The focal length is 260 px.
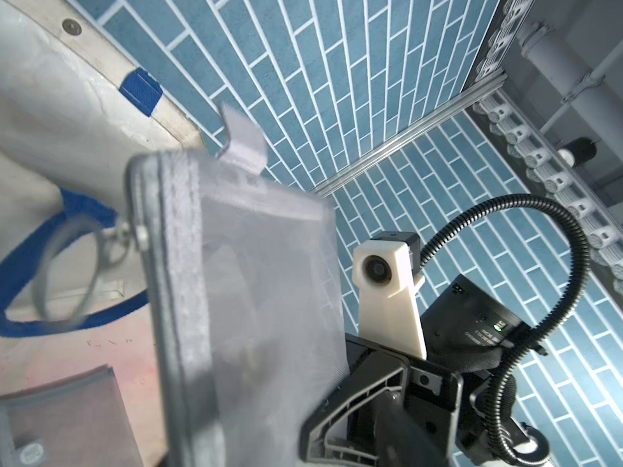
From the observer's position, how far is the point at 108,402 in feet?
0.988

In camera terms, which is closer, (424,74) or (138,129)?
(138,129)

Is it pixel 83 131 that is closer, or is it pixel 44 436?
pixel 44 436

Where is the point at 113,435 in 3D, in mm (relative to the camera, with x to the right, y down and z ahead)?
(-238, 227, 290)

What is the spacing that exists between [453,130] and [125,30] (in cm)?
83.7

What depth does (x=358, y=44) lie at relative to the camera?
1.713 ft

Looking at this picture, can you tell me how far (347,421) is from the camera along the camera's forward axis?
12.8 cm

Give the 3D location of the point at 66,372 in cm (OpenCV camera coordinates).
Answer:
(-28.1, 14.9, 27.9)

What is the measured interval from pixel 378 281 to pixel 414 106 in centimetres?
78.0

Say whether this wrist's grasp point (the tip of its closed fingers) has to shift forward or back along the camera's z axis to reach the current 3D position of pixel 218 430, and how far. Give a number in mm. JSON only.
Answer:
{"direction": "back", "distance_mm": 22}

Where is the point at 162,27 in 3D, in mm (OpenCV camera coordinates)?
(-194, -248, 343)

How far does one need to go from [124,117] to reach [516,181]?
920 millimetres

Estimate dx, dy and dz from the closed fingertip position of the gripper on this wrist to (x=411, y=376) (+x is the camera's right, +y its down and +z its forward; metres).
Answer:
(0.066, 0.028, 0.069)

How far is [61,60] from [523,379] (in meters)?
1.022

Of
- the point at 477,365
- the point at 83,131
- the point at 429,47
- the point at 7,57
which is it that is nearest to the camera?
the point at 477,365

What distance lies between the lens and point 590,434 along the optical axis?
24.47 inches

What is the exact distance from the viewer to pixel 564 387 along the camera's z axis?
0.650 m

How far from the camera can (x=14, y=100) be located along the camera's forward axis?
0.831 ft

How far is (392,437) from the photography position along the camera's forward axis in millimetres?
68

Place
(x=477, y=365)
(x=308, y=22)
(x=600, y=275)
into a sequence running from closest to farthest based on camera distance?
(x=477, y=365) → (x=308, y=22) → (x=600, y=275)

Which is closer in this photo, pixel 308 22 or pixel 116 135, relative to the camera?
pixel 116 135

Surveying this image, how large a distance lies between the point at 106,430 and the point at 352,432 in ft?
1.079

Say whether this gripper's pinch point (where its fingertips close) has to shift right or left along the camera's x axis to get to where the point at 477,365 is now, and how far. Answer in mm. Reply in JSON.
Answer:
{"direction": "right", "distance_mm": 130}

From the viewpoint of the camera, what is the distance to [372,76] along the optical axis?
61.3 centimetres

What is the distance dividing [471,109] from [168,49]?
32.68 inches

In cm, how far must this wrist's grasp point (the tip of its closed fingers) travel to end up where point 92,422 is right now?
34.2

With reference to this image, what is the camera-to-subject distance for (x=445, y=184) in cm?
81.4
